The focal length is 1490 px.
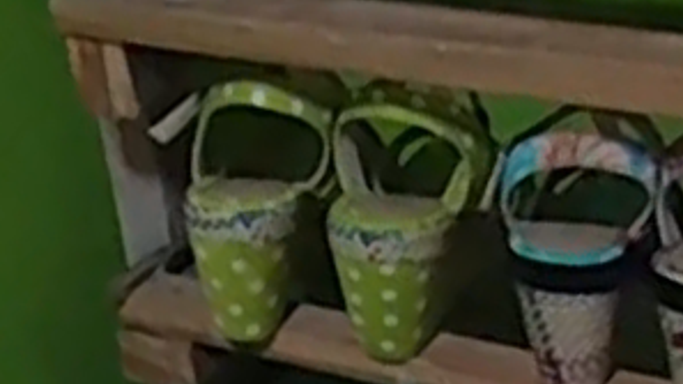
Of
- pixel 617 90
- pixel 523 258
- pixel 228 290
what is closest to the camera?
pixel 617 90

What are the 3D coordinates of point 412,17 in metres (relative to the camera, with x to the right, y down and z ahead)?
(0.034, -0.082, 0.700)

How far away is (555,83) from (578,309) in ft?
0.412

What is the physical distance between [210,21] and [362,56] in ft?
0.262

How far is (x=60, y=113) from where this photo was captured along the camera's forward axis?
88.5 cm

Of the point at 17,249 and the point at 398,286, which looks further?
the point at 17,249

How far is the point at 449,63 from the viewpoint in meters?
0.682

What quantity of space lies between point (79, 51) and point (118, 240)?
195 millimetres

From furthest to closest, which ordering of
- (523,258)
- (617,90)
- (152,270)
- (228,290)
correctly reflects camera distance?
(152,270), (228,290), (523,258), (617,90)

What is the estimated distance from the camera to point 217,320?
32.96 inches

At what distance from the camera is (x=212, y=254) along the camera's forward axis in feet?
2.561

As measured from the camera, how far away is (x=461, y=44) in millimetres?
685

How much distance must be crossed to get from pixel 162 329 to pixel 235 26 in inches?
8.53

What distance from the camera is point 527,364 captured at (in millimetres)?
782

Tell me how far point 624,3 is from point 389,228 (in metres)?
0.307

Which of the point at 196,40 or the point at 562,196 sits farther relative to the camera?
the point at 562,196

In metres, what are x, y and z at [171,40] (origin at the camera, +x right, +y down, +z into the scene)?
(-0.085, -0.076, 0.743)

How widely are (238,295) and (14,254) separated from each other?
0.564 feet

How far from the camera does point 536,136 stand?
728 mm

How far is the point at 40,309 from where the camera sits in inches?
36.34

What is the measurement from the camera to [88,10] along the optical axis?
760 mm

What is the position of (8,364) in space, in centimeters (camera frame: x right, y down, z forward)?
(-20.3, 10.5, 90.6)

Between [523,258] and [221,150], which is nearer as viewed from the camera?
[523,258]
